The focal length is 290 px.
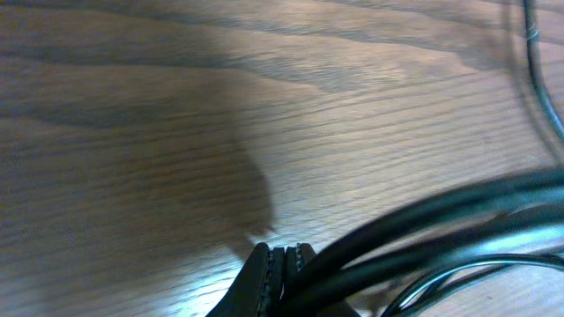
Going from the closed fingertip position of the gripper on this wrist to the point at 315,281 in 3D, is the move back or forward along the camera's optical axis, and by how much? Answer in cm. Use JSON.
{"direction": "back", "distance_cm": 2.8}

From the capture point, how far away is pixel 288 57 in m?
0.112

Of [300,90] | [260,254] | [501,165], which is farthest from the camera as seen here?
[501,165]

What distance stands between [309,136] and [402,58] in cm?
5.9

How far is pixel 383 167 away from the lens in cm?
13.0

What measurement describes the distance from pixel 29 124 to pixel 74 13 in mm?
37

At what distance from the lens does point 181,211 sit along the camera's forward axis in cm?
10.1

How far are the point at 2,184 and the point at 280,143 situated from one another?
88 millimetres

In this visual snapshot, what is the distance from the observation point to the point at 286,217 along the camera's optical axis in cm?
11.5

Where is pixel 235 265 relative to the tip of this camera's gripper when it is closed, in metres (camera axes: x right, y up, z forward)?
(-0.018, -0.007, 0.013)

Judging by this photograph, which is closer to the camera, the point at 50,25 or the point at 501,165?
the point at 50,25

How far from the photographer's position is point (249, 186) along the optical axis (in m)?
0.109

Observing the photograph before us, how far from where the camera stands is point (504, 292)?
6.43 inches

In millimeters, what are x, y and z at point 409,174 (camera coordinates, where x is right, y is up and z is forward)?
(59, -8, 136)

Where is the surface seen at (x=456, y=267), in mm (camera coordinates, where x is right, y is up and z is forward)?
(89, -56, 147)

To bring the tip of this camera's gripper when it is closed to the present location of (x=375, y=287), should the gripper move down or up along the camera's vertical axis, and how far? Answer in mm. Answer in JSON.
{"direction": "down", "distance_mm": 27}

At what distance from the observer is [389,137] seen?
0.131 metres

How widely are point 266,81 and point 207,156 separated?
36mm

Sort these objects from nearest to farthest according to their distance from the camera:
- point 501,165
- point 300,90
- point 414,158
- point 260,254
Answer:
point 260,254, point 300,90, point 414,158, point 501,165

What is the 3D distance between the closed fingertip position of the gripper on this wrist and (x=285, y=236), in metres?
0.020

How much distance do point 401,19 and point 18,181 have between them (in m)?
0.157

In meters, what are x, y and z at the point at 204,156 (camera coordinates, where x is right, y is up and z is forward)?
(-0.029, 0.001, 0.103)

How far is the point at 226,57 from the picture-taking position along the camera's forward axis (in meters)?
0.104

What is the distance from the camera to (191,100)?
10.1 centimetres

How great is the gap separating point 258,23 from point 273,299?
9.4 centimetres

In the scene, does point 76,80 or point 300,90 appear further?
point 300,90

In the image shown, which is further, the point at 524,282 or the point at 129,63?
the point at 524,282
